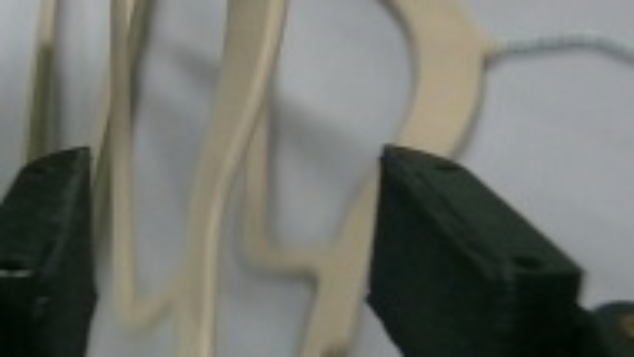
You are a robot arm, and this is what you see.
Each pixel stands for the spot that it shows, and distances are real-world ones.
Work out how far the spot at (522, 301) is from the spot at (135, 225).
About 0.163 metres.

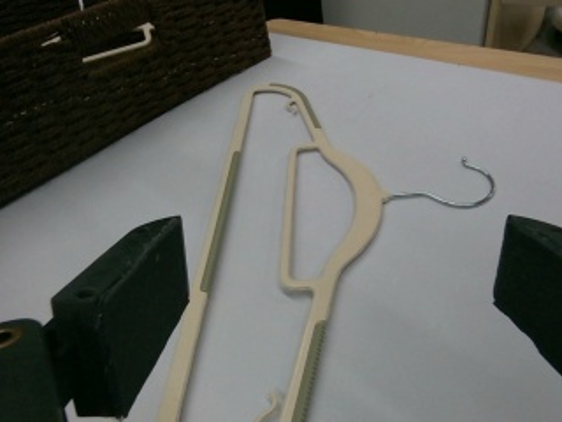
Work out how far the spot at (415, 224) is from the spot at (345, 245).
About 0.051 metres.

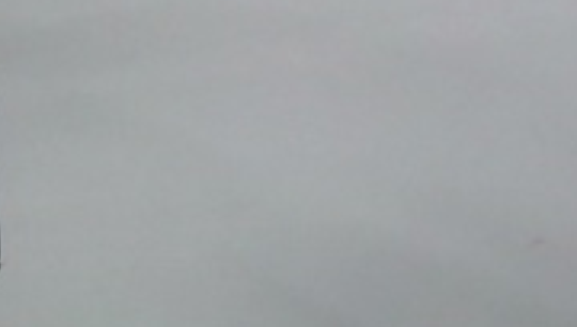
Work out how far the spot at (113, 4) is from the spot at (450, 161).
About 0.214 metres.

